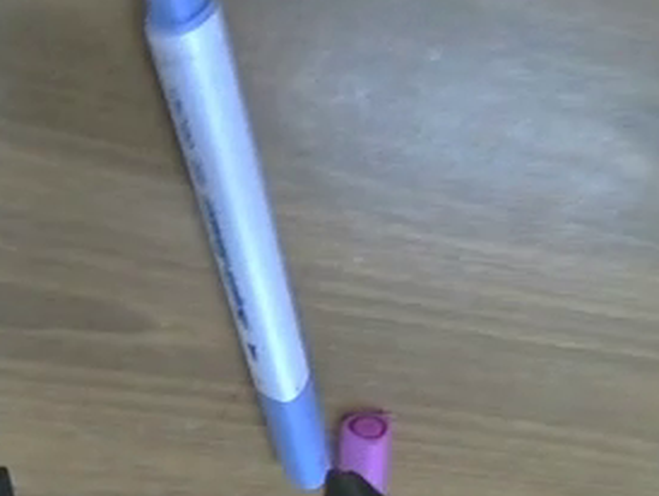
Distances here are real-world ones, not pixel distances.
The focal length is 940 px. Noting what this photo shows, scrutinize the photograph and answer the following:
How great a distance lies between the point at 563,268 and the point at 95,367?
0.108m

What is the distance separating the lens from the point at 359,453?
0.229 meters

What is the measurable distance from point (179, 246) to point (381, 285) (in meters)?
0.046

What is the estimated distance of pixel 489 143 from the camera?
20.1 cm

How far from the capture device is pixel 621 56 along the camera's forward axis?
0.198 meters

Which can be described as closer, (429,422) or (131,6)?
(131,6)

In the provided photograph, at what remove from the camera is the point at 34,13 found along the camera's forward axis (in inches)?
6.60

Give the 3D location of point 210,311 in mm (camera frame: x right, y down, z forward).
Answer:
(-26, 14, 207)

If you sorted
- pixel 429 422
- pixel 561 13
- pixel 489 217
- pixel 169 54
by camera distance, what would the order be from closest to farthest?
1. pixel 169 54
2. pixel 561 13
3. pixel 489 217
4. pixel 429 422

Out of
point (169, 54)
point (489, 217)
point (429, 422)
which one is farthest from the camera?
point (429, 422)

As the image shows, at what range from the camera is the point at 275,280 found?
198mm

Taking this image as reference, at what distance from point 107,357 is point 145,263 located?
2.6 cm

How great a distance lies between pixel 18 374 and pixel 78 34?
0.078 meters

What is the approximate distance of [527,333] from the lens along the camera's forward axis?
229mm

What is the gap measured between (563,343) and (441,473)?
47 mm

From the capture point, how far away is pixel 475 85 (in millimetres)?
194

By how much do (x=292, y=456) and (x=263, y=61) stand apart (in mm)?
94

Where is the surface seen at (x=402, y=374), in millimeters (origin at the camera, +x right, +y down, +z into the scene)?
(17, 30, 228)

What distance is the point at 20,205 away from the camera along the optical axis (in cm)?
18.5

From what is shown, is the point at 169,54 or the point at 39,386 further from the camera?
the point at 39,386

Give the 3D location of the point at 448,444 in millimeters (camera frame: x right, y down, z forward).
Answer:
(30, 50, 243)

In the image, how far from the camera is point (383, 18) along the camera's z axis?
7.20 inches
